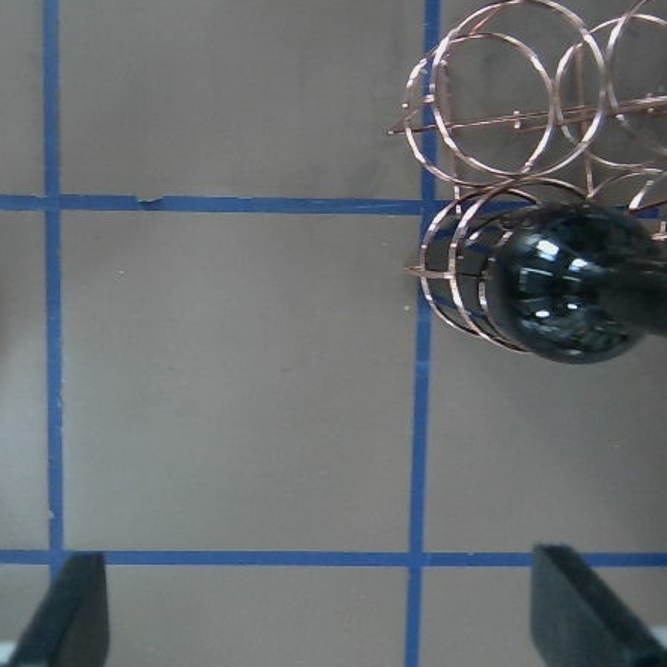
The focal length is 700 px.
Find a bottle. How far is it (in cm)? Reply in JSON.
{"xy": [578, 282], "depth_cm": 28.2}
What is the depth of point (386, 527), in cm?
47.1
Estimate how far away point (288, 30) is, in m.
0.44
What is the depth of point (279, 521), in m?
0.47
